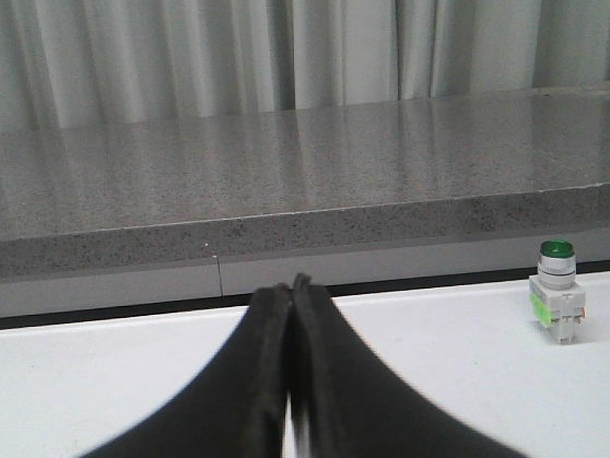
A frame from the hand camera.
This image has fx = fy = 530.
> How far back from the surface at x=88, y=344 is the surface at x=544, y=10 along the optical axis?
615 mm
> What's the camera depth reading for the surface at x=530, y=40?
1122 mm
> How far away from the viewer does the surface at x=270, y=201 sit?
550 mm
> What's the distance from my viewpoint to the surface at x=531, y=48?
1127 mm
